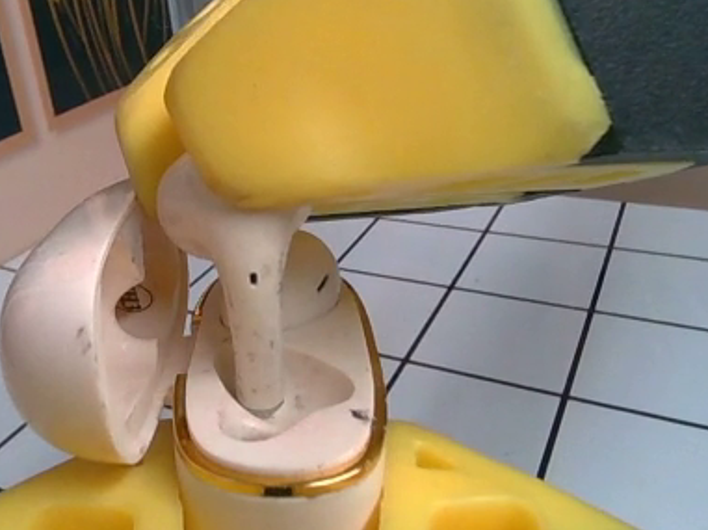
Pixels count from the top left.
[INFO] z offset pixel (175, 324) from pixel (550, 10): 2 centimeters
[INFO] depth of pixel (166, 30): 83 centimeters
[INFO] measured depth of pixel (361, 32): 7 centimeters
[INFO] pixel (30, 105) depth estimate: 66 centimeters
